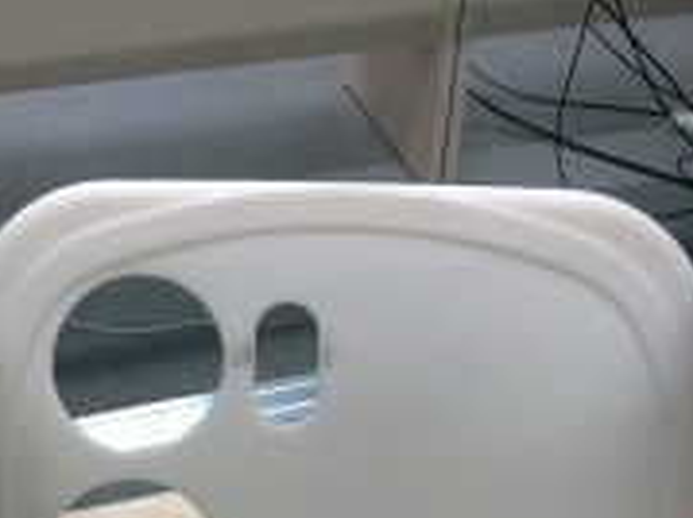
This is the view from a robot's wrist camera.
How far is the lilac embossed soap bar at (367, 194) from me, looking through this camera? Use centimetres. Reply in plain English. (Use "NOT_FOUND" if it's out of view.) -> NOT_FOUND
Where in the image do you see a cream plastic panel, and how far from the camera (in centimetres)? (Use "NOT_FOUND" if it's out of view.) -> (447, 454), 9.5 cm
